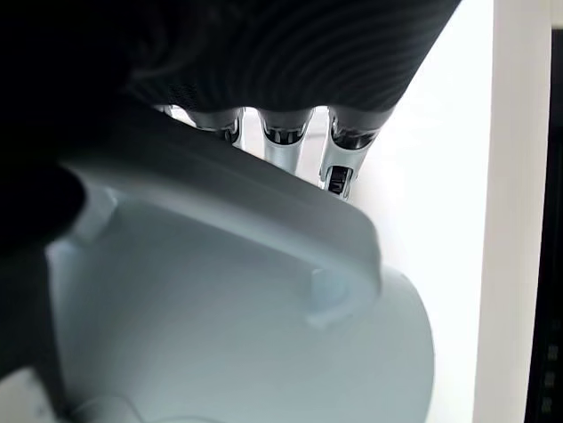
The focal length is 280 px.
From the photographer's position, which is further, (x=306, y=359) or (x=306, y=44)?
(x=306, y=359)

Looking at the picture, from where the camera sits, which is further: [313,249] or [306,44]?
[313,249]

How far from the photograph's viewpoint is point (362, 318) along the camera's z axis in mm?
97

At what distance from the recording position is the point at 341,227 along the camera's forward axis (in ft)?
0.246

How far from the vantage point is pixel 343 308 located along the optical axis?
9.4cm

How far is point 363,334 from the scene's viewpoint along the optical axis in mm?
98

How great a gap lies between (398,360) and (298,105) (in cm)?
9.2

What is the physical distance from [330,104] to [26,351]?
0.091m

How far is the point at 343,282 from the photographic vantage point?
0.090m

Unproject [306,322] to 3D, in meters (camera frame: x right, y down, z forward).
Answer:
(0.008, 0.036, 0.090)

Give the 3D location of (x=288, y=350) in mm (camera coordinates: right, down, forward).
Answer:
(2, 45, 89)

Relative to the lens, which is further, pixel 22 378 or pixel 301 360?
pixel 301 360

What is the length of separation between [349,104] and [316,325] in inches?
2.65

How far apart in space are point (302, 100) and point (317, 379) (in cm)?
8.7

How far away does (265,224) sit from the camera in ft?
0.211

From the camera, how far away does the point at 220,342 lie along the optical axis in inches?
3.23

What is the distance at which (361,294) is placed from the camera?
0.310ft

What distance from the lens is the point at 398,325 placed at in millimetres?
101

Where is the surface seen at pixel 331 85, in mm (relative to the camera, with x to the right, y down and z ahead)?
(11, -28, 65)

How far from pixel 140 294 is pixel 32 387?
0.030 meters

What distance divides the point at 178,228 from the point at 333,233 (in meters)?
0.040
